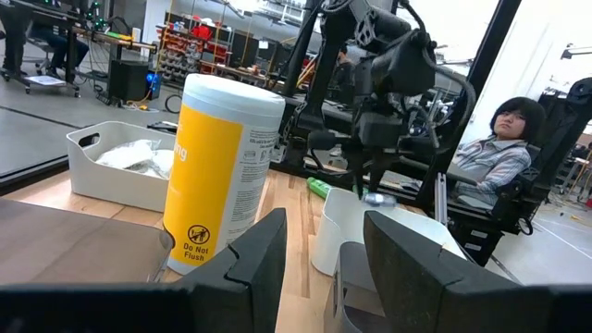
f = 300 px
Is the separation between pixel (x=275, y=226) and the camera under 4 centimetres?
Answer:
No.
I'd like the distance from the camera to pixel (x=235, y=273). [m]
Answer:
It's 0.062 metres away.
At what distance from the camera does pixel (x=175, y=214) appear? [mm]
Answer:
Roughly 317 millimetres from the viewpoint.
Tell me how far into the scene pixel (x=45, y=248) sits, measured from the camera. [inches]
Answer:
10.5 inches from the camera.
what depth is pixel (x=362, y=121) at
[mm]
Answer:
Approximately 415 millimetres.
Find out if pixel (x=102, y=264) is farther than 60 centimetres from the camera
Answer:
No.
